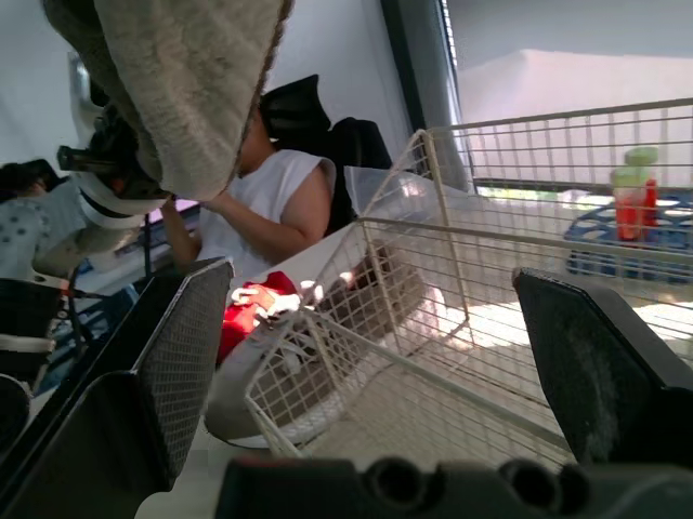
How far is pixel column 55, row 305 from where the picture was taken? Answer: 32.8cm
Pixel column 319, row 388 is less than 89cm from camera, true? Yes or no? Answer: yes
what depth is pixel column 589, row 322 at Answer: 7.1cm
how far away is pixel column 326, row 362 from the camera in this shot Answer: 36.7cm
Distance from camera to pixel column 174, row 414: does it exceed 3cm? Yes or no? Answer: yes
